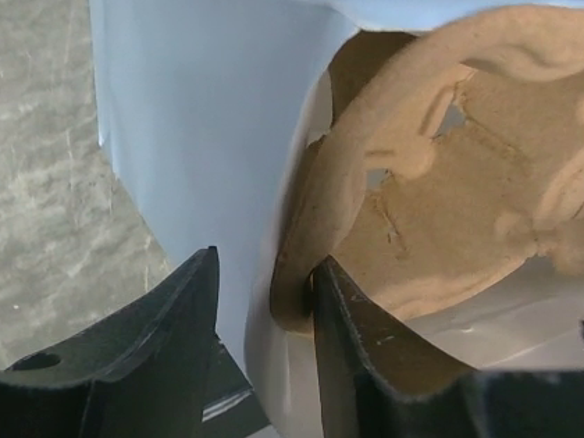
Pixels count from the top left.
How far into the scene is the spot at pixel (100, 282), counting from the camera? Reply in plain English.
Measured from the camera, the spot at pixel (100, 282) is 37.8 cm away.
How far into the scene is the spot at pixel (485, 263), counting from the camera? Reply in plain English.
Measured from the camera, the spot at pixel (485, 263) is 18.8 cm away.
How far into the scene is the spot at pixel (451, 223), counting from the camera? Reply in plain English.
Measured from the camera, the spot at pixel (451, 223) is 19.1 cm away.
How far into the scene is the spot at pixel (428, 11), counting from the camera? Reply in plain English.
Measured from the camera, the spot at pixel (428, 11) is 9.8 cm away.
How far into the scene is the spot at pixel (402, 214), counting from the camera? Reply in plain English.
Measured from the camera, the spot at pixel (402, 214) is 19.0 cm away.
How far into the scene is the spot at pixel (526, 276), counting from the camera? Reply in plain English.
Measured from the camera, the spot at pixel (526, 276) is 22.1 cm away.
